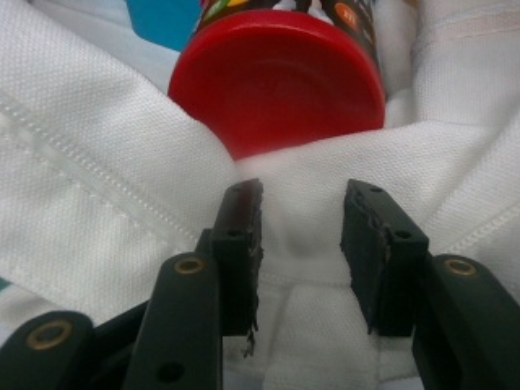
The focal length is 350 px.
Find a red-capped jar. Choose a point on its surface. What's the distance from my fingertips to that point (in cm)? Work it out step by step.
Where the fingertips would meet: at (295, 215), depth ≈ 11.2 cm
Red-capped jar: at (277, 77), depth ≈ 9.9 cm
Ahead = object depth - fingertip depth = 9.9 - 11.2 = -1.3 cm
Right of the fingertips ≈ -0.6 cm
Down from the fingertips ≈ -3.9 cm
Straight-line distance = sqrt(ahead^2 + right^2 + down^2) = sqrt((-1.3)^2 + (-0.6)^2 + (-3.9)^2) = 4.2 cm
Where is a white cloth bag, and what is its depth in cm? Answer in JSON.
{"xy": [72, 163], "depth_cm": 9.2}
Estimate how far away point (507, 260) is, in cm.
8.3
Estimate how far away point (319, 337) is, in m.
0.098
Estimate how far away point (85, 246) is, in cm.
9.5
